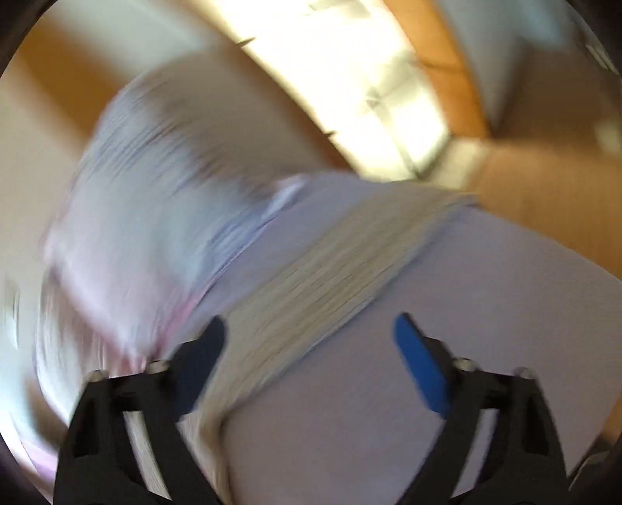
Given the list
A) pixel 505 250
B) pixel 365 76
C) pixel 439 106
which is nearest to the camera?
pixel 505 250

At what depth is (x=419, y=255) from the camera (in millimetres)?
175

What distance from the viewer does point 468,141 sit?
101.0cm

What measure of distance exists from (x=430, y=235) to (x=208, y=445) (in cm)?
30.9

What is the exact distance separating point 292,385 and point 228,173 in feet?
0.92

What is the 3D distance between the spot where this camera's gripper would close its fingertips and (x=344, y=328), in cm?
6.5

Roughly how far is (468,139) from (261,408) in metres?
1.48

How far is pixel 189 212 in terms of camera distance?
0.28 m

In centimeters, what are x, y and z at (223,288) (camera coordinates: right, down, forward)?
(-12.4, 5.2, 32.8)

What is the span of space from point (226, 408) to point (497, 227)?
301 mm

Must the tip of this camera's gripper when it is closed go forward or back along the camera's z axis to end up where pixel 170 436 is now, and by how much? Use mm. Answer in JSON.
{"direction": "back", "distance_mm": 88}

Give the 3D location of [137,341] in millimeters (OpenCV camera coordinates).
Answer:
(-298, 154, 315)

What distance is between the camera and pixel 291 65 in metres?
0.70

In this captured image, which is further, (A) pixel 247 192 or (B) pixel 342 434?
(A) pixel 247 192

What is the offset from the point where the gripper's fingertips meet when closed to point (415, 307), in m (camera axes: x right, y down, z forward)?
(0.074, 0.003, 0.027)

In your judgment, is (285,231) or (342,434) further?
(285,231)

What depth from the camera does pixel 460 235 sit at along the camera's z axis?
160 mm

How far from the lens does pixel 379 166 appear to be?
1065 mm

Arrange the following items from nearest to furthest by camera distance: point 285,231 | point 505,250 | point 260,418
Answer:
point 505,250, point 260,418, point 285,231

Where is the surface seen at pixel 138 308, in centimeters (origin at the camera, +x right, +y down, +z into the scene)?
(-26.6, 8.7, 29.7)

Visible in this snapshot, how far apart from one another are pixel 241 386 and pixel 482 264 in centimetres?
24.0

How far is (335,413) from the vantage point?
5.72 inches

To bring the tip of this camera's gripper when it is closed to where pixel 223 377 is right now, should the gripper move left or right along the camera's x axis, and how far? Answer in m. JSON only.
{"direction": "left", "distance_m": 0.098}

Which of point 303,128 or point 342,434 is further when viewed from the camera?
point 303,128

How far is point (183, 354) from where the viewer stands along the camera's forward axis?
7.8 centimetres

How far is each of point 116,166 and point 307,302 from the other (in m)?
0.30

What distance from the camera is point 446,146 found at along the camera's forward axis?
3.578 ft
